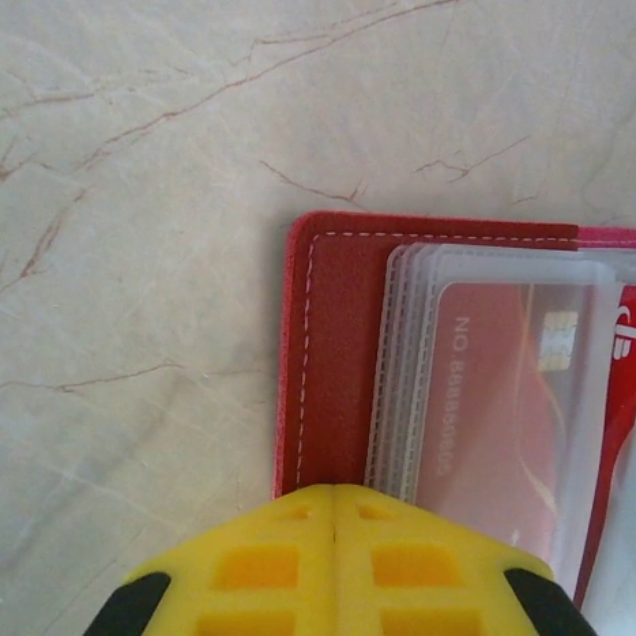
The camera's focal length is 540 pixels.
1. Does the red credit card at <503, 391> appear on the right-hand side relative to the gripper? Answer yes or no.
yes
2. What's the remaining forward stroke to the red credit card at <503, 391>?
0.7 inches from the fingertips.
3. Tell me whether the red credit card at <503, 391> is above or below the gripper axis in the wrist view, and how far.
0.5 inches up in the wrist view.
